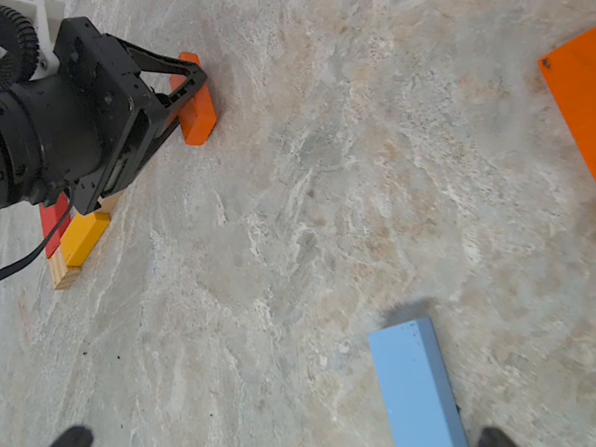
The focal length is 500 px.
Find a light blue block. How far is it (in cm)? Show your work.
Position in the image: (429, 438)
Opposite edges: (386, 410), (451, 392)
Apparent span = √((451 - 386)² + (410 - 392)²) = 67 px
Real span ≈ 3.1 cm
Distance = focal length × real span / apparent span = 500 × 3.1 / 67 = 23.1 cm
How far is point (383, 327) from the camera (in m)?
0.258
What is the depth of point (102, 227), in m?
0.440
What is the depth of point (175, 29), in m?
0.417
